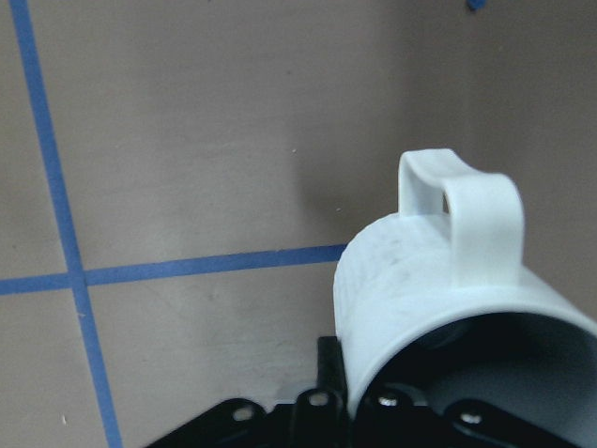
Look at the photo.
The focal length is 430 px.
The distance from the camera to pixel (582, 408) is 15.6 cm.
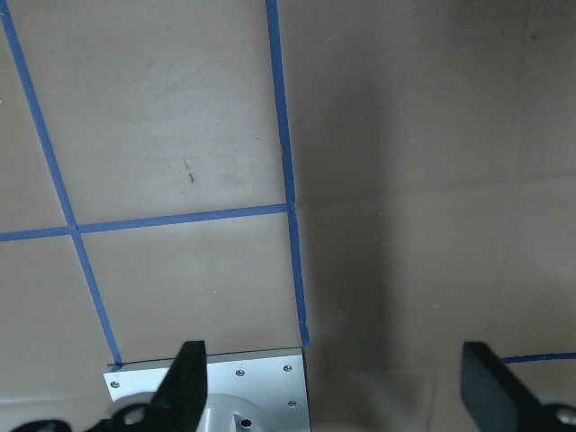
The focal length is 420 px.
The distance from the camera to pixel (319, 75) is 40.3 cm.
